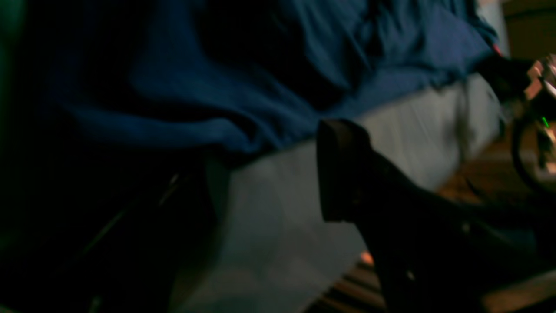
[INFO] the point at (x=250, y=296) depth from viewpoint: 121 millimeters
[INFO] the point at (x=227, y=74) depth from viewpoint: 110 millimeters
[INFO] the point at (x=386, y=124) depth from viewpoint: 206 millimeters
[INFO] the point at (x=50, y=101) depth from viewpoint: 72 millimeters
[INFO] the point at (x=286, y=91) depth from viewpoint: 131 millimeters
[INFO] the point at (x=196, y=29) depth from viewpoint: 97 millimeters
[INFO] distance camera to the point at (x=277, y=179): 131 millimeters
